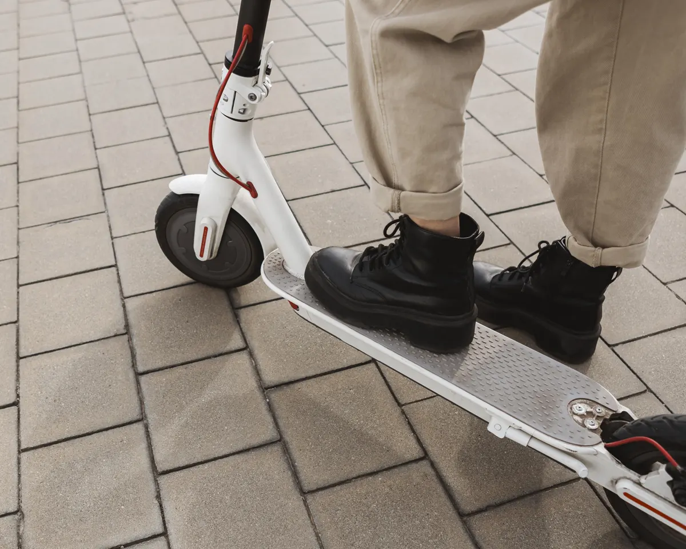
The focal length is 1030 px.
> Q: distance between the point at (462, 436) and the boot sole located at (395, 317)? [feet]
They're about 0.7ft apart.
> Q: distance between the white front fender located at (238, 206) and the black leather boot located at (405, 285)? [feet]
They're about 1.1ft apart.
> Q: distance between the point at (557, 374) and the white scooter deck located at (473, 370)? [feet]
They're about 0.4ft apart.
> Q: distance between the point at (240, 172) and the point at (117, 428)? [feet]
They're about 1.4ft apart.
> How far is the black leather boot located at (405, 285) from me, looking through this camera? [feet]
The camera is 4.7ft from the black leather boot located at (405, 285).
